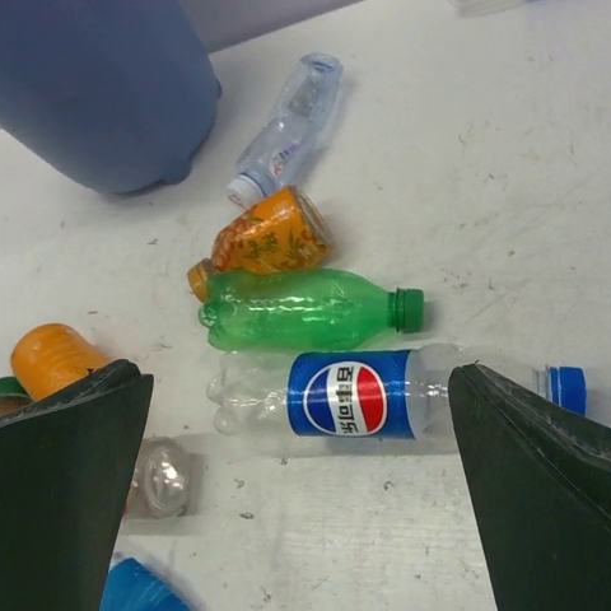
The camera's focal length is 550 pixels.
Sweeping sideways from the photo's centre, which direction gets you to the orange bottle seen at (55, 357) before you hit the edge, left or right? left
After rotating the image 180 degrees, does the green bottle seen at (309, 308) appear to the left of the orange bottle seen at (55, 357)? yes
If a grasp were aimed at the exact centre of this view, on which side of the green cap seen at (407, 295) would the gripper close, right or left? left
If the green cap seen at (407, 295) were exchanged with the green bottle seen at (309, 308), would the green cap seen at (407, 295) have to travel leftward in the camera's view? yes
